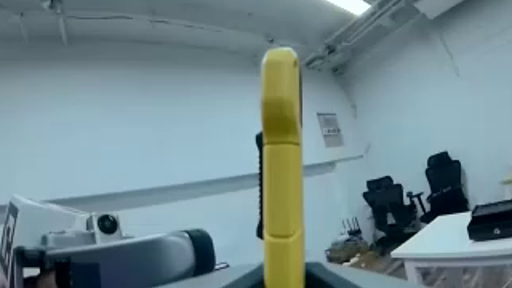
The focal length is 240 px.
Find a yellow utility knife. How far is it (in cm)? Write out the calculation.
Location: (282, 218)
Endpoints: (263, 241), (303, 240)
Size in the image = √((303 − 263)² + (241 − 240)²) = 40 px
Actual size ≈ 1.5 cm
Distance from the camera = focal length × actual size ÷ size in the image = 240 × 1.5 ÷ 40 = 9.0 cm
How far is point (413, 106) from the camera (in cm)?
306.1
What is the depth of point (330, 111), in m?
3.632
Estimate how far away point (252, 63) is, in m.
3.056
